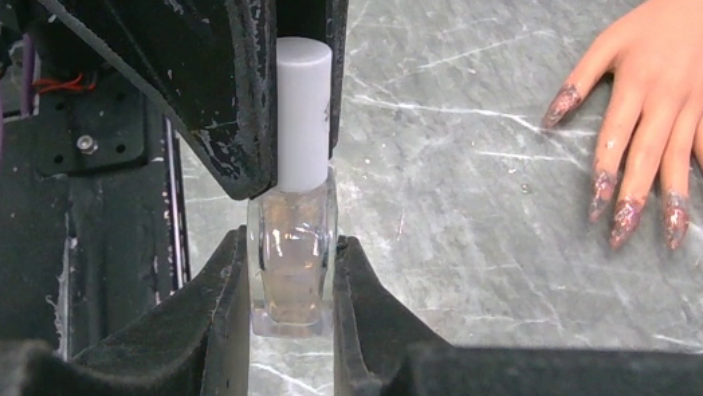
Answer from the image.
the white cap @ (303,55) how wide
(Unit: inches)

0.4 in.

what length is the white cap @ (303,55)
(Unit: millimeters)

31 mm.

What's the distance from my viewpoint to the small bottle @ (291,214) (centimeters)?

12.5 cm.

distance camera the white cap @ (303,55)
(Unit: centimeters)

11.3 cm.

